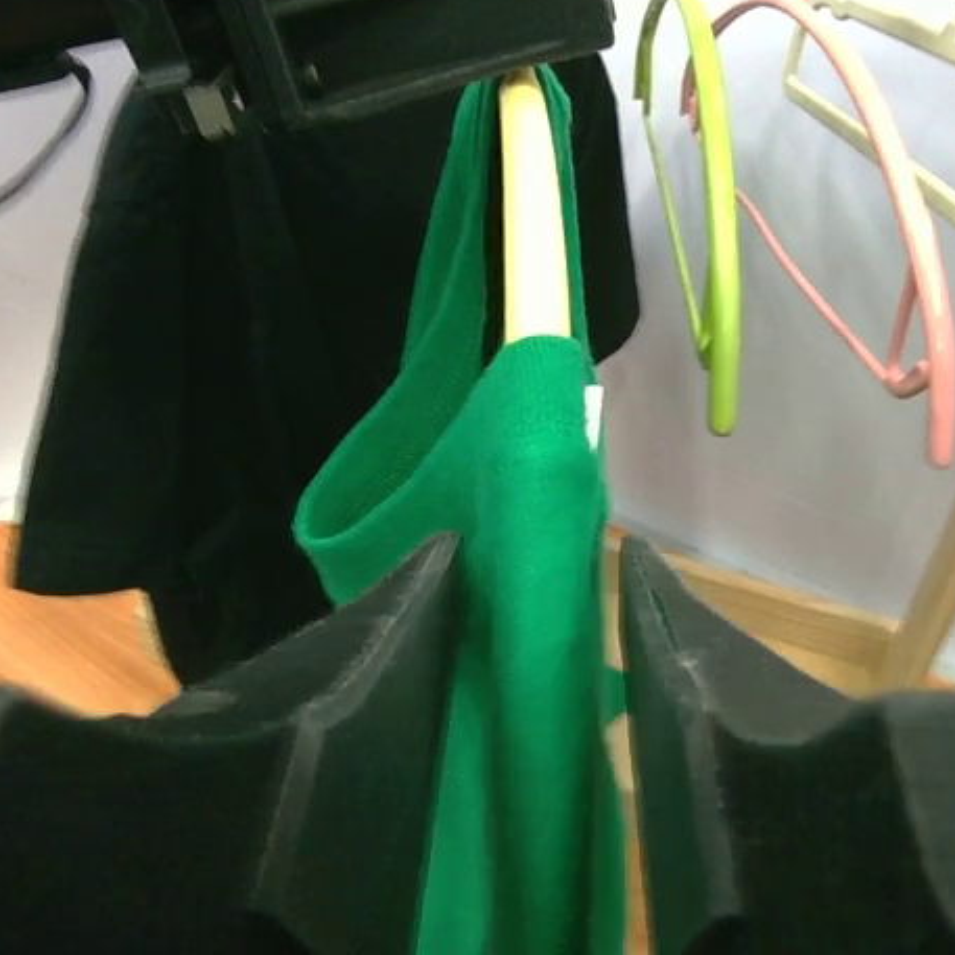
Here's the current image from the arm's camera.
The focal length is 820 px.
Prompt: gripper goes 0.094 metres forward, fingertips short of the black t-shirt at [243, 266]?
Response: yep

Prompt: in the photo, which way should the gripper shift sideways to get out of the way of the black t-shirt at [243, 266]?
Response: right

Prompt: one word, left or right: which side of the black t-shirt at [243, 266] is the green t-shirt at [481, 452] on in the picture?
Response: right

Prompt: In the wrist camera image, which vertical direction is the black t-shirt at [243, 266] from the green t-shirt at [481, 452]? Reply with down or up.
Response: up

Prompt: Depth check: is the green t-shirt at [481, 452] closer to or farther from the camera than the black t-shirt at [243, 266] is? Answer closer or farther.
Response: closer

